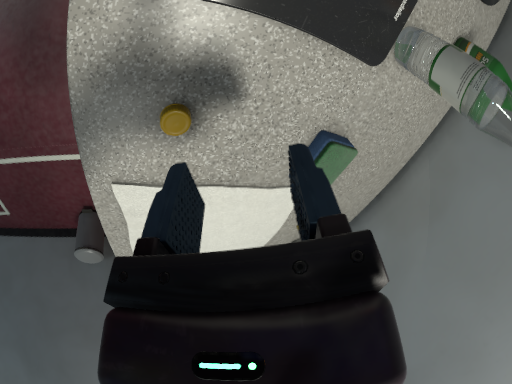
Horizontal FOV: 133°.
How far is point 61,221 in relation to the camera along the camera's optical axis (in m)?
1.388

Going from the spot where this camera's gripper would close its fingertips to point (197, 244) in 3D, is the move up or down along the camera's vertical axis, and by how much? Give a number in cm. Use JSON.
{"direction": "down", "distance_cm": 3.8}

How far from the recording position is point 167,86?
0.174 meters

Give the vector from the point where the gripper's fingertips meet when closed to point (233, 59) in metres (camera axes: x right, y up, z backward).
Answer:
(-0.012, 0.111, -0.043)

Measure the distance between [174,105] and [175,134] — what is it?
0.029m

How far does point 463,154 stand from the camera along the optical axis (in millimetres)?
319

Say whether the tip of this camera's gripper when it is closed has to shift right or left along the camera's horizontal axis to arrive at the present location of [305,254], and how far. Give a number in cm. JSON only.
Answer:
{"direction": "right", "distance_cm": 2.3}

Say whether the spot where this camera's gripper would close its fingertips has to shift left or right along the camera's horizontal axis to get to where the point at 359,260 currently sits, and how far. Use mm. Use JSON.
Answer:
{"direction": "right", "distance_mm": 39}

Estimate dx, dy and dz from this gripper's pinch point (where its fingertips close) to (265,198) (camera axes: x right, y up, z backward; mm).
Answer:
(24, -19, -229)

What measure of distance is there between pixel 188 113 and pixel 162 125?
2.7 centimetres

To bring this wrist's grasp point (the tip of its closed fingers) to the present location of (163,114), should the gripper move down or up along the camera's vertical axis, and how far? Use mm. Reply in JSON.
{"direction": "up", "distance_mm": 63}

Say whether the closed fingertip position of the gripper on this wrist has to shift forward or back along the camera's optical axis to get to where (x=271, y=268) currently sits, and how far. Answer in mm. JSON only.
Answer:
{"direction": "back", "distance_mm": 69}

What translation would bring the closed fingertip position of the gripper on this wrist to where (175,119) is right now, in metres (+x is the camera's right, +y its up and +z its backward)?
(-0.067, 0.060, -0.060)

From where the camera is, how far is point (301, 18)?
141 millimetres

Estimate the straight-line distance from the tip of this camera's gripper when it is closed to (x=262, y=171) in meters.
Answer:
0.183

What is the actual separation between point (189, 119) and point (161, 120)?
1.06 inches

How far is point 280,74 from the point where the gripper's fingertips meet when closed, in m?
0.134

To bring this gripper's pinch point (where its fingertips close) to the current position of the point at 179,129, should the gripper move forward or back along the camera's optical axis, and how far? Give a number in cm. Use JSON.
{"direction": "forward", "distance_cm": 7.0}

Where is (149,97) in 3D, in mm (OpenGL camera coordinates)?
(-98, 87, -175)

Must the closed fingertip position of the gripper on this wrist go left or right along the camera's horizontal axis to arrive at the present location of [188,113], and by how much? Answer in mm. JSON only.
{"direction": "left", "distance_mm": 55}
